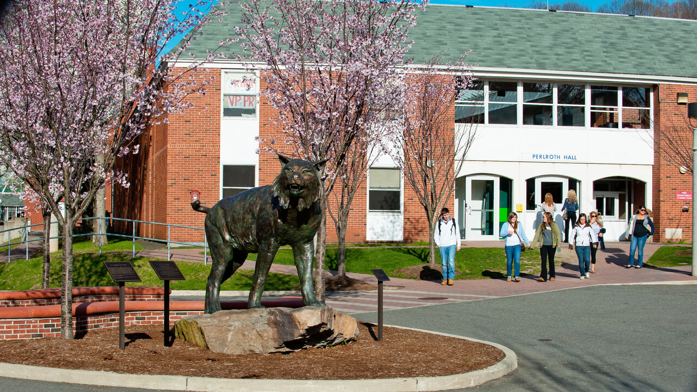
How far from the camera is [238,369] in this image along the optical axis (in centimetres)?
657

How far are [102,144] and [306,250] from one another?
385 cm

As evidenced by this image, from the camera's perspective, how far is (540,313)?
11.9 metres

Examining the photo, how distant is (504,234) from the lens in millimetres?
16438

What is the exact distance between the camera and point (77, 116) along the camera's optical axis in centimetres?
914

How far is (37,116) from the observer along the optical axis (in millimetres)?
8984

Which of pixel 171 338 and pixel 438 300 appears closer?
pixel 171 338

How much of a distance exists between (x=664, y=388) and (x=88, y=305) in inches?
292

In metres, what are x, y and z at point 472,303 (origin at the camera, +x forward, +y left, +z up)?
(13.22, -2.59, -2.24)

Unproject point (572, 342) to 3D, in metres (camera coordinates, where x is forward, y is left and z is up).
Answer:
(9.16, -3.23, -2.11)

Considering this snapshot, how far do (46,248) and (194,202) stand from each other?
6.38 meters

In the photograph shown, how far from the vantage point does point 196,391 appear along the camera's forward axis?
6.05m

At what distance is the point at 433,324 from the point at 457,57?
16308 mm

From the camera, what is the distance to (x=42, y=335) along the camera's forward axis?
28.2ft

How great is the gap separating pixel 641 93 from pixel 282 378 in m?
24.7

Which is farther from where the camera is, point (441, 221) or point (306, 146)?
point (441, 221)

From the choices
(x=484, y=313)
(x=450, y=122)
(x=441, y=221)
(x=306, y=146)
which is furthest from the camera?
(x=450, y=122)

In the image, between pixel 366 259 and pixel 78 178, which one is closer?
pixel 78 178

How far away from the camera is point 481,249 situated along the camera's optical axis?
21.4m

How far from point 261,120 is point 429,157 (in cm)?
770

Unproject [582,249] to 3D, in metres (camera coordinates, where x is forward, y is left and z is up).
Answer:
(16.97, -6.27, -1.43)

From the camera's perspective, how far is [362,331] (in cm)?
906

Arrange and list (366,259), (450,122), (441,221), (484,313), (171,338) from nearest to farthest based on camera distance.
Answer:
(171,338)
(484,313)
(441,221)
(366,259)
(450,122)
